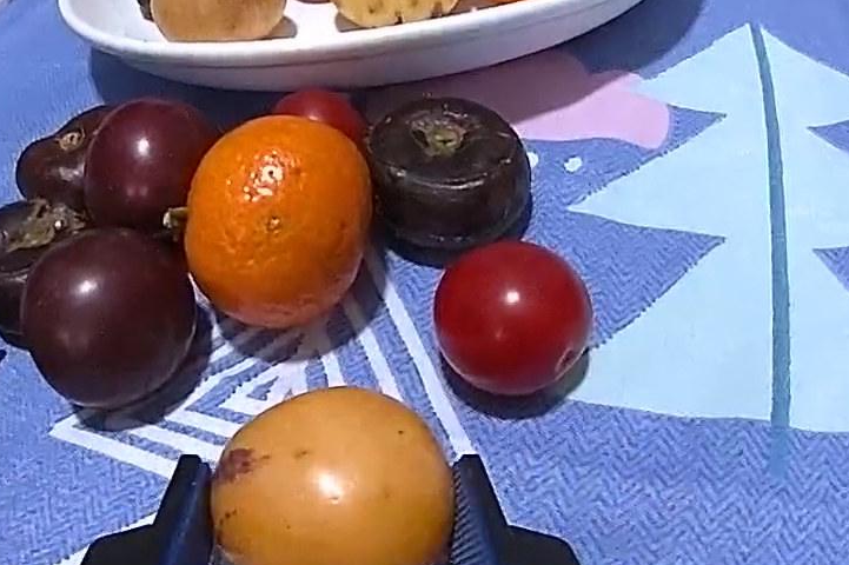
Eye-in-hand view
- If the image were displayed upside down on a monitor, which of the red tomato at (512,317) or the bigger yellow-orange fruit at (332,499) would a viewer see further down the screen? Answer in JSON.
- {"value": "the red tomato"}
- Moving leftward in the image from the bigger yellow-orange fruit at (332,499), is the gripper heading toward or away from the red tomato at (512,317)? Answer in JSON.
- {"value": "away from"}
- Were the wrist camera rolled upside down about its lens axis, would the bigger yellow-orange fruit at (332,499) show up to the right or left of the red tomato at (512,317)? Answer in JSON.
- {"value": "right"}
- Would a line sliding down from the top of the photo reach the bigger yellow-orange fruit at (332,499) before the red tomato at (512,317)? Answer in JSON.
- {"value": "no"}
